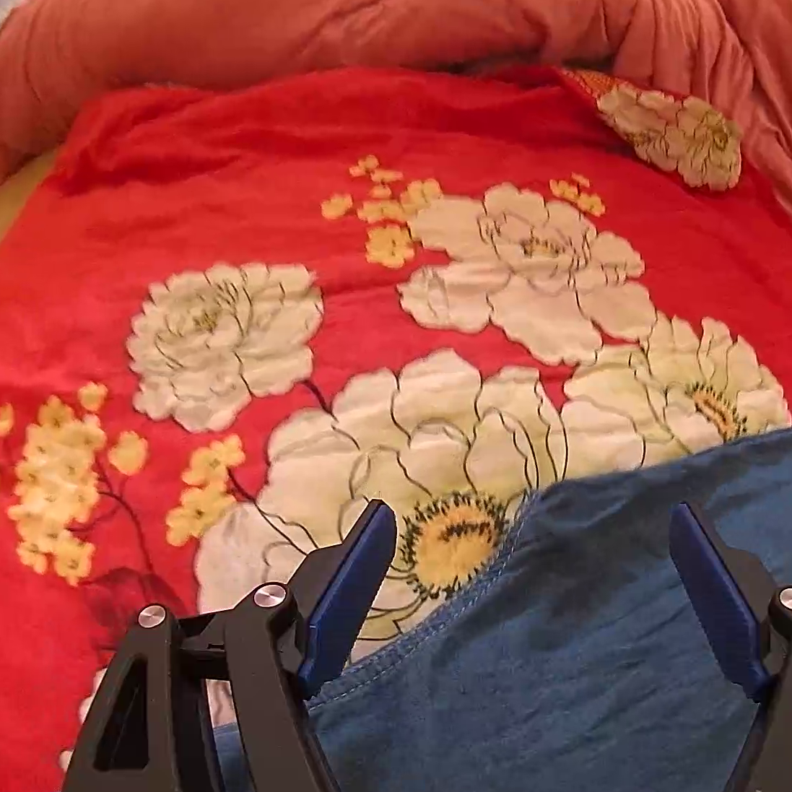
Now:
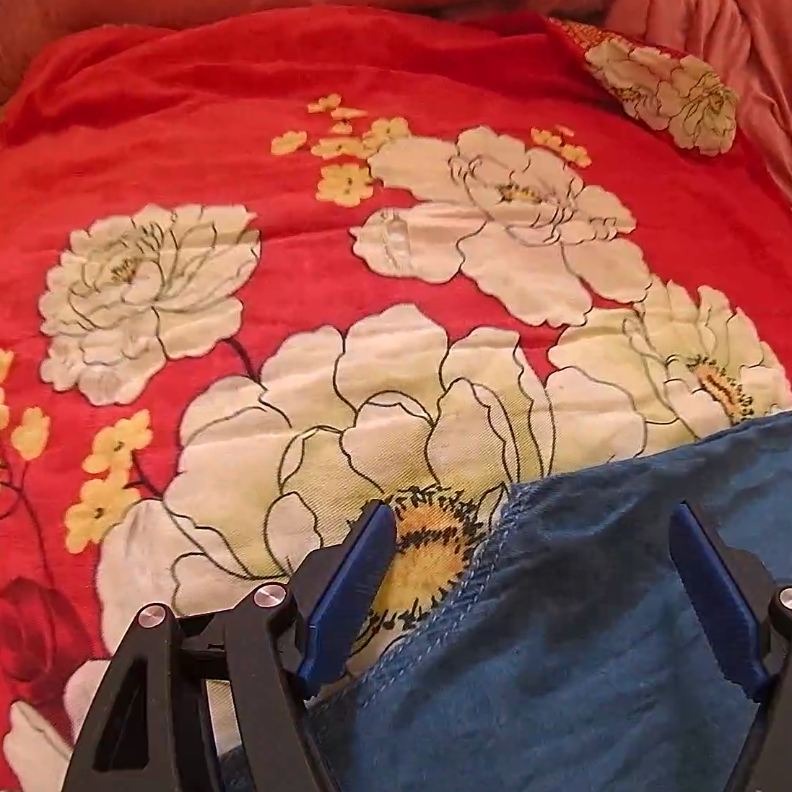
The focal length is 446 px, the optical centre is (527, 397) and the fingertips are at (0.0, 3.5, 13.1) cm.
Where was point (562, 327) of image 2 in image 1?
[575, 365]
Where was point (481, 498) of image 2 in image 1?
[508, 501]
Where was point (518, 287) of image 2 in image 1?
[538, 332]
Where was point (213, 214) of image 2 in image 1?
[279, 274]
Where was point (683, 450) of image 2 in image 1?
[676, 463]
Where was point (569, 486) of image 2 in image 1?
[572, 490]
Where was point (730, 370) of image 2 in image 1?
[726, 394]
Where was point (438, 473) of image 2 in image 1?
[474, 481]
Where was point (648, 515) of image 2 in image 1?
[638, 514]
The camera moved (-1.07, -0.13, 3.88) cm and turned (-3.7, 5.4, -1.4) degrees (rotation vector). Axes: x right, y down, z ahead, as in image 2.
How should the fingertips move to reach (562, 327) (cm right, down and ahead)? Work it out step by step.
Same point in image 1: (575, 365)
Lens distortion: small
Corrected for the turn = (575, 365) rotated by (3.7, -5.4, 1.4) degrees = (534, 337)
Shift in x = 534 - 562 = -28 px
Pixels from centre = 534 - 527 = 7 px
Depth = (focal length · move right - pixels from centre · move ahead) / shift = (446 · (-1.07) - 7 · 3.88) / (-28) = (-477.22 - 27.16) / (-28) = -504.38 / (-28) = 18.0 cm
Right of the camera = (x - centre x) · depth / focal length = (562 - 527) · 18.0 / 446 = 1.4 cm
Down from the camera = (y - centre y) · depth / focal length = (327 - 397) · 18.0 / 446 = -2.8 cm
From the fingertips = (right, down, depth) - fingertips = (1.4, -2.8, 18.0) - (0.0, 3.5, 13.1) = (1.4, -6.3, 4.9) cm
Between the fingers? no
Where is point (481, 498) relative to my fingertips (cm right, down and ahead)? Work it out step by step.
Same point in image 1: (508, 501)
Lens distortion: small
Corrected for the turn = (508, 501) rotated by (3.7, -5.4, 1.4) degrees = (464, 471)
Shift in y = 471 - 498 = -27 px
Pixels from centre = 471 - 397 = 74 px
Depth = (focal length · move down - pixels from centre · move ahead) / shift = (446 · (-0.13) - 74 · 3.88) / (-27) = (-57.98 - 287.12) / (-27) = -345.1 / (-27) = 12.8 cm
Right of the camera = (x - centre x) · depth / focal length = (481 - 527) · 12.8 / 446 = -1.3 cm
Down from the camera = (y - centre y) · depth / focal length = (498 - 397) · 12.8 / 446 = 2.9 cm
From the fingertips = (right, down, depth) - fingertips = (-1.3, 2.9, 12.8) - (0.0, 3.5, 13.1) = (-1.3, -0.6, -0.3) cm
Between the fingers? yes
